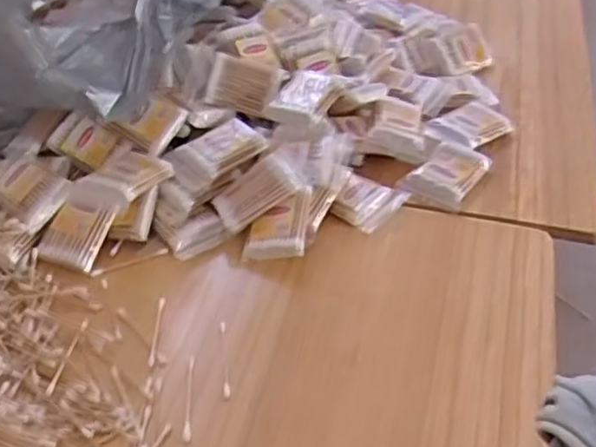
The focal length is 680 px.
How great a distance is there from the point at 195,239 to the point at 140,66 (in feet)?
0.606

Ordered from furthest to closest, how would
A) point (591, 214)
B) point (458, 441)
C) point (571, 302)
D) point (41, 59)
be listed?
point (571, 302)
point (591, 214)
point (41, 59)
point (458, 441)

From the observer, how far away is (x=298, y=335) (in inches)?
21.61

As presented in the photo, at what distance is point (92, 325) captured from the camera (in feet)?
1.785

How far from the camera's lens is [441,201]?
676 mm

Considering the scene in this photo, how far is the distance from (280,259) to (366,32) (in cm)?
39.5

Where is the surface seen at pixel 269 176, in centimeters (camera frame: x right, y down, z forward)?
(-2.7, -4.3, 62.6)

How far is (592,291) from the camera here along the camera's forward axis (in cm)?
135.1

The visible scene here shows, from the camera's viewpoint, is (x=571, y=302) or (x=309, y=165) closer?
(x=309, y=165)

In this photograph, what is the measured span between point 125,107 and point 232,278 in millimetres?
209

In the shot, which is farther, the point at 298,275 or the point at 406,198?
the point at 406,198

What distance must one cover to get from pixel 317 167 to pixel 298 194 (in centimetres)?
4.2

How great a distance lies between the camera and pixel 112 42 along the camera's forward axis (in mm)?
654

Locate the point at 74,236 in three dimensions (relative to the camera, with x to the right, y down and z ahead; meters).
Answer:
(-0.203, 0.012, 0.604)

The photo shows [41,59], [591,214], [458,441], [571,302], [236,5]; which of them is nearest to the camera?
[458,441]

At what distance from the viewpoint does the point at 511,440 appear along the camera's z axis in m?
0.483

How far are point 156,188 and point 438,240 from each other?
0.270 meters

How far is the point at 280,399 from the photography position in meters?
0.501

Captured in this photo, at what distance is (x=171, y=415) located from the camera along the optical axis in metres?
0.483

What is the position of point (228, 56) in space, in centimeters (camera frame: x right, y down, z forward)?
(-7.4, -17.8, 71.9)

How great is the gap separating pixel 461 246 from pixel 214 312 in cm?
24.0

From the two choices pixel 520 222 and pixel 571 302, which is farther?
pixel 571 302

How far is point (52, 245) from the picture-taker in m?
0.600
